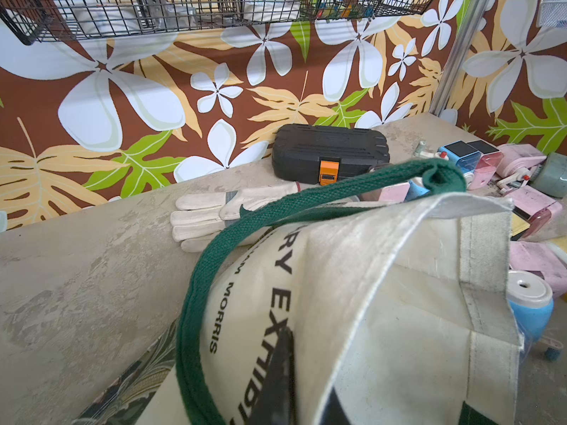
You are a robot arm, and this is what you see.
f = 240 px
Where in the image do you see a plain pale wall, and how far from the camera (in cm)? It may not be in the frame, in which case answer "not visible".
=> not visible
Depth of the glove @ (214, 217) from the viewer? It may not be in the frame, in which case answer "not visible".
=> 43.6 cm
